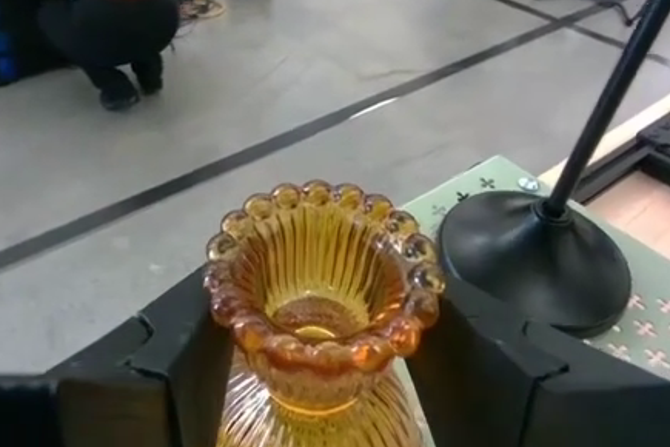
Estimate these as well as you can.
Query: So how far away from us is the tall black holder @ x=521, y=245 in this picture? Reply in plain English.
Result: The depth of the tall black holder is 18 cm.
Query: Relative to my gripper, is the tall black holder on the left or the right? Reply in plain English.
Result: To line up with the tall black holder, the gripper must shift right.
